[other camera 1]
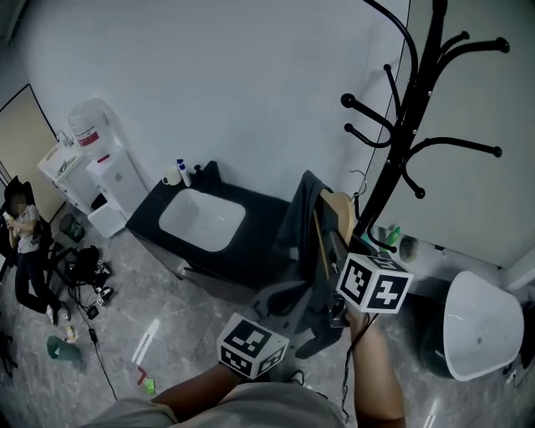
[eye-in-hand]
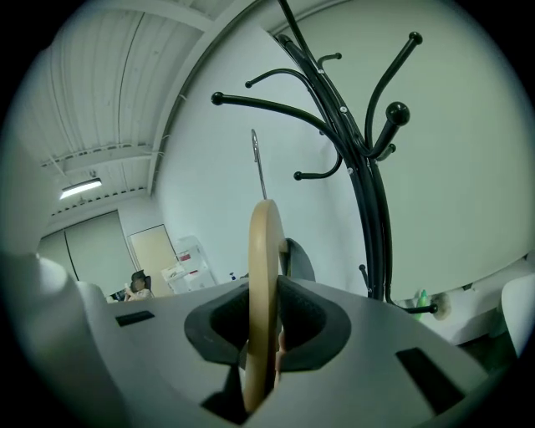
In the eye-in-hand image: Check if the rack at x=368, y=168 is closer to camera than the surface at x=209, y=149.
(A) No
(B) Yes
B
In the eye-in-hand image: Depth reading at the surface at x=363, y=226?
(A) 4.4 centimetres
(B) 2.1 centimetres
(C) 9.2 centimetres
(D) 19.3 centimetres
D
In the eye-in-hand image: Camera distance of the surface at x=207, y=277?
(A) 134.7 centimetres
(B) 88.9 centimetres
A
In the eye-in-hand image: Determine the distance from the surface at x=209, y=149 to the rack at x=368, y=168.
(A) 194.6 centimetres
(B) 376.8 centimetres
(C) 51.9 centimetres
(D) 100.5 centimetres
D
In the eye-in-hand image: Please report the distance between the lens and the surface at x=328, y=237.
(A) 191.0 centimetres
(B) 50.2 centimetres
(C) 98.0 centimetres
B
